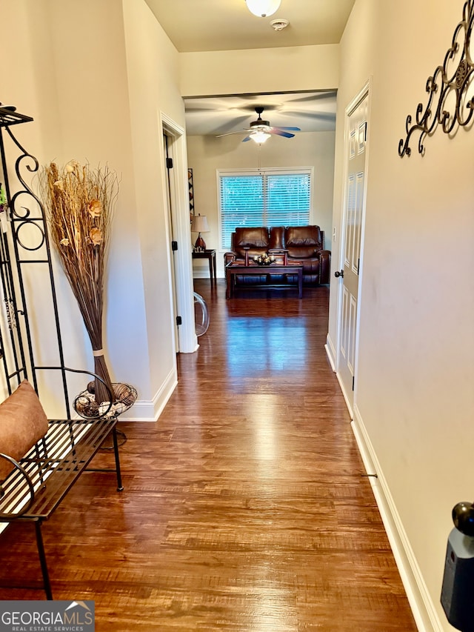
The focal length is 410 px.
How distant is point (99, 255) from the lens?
252 centimetres

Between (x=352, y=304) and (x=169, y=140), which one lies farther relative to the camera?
(x=169, y=140)

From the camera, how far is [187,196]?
3988 millimetres

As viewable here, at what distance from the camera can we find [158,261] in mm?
3107

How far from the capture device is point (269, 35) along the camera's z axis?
320 centimetres

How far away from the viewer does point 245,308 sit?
20.7 ft

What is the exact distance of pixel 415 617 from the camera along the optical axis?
1.48 meters

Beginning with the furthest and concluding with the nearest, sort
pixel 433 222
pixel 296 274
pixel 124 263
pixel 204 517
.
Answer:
1. pixel 296 274
2. pixel 124 263
3. pixel 204 517
4. pixel 433 222

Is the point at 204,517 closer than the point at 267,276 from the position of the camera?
Yes

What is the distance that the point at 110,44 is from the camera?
2426 millimetres

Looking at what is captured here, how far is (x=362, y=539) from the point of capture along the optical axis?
1.86m

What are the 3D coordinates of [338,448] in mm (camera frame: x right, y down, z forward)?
(639, 832, 2572)

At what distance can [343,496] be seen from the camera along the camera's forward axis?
7.03 ft

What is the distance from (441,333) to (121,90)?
89.4 inches

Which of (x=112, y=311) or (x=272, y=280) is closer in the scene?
(x=112, y=311)

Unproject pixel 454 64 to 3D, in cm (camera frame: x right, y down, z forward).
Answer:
(66, -76, 124)

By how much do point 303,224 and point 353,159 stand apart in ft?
18.1

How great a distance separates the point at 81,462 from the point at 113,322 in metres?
1.13

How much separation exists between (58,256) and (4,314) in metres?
0.60

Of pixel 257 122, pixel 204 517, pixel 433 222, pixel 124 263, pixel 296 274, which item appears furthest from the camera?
pixel 296 274

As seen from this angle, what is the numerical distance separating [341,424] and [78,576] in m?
1.84

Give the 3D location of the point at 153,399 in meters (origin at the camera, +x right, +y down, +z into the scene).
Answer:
(-0.61, 0.61, 2.98)

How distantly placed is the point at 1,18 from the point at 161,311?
6.36 ft
